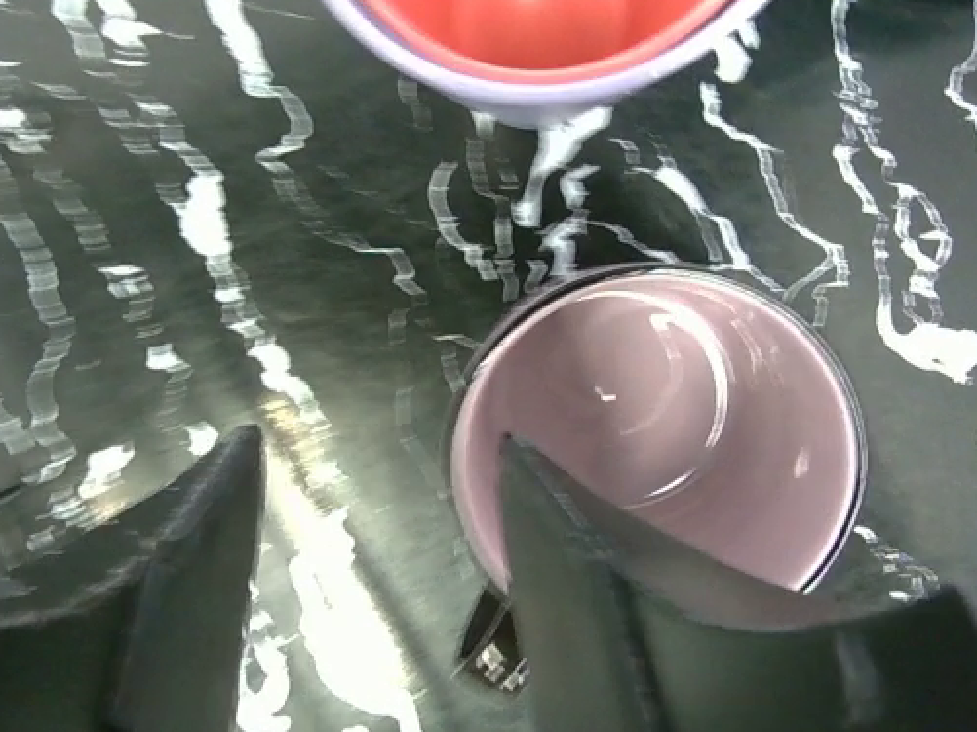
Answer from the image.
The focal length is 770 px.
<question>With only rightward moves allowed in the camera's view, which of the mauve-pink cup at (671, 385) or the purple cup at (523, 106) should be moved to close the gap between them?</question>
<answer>the purple cup</answer>
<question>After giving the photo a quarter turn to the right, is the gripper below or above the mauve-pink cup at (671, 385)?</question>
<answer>above</answer>
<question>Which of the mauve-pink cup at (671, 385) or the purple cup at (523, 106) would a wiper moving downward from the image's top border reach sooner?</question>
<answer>the purple cup</answer>
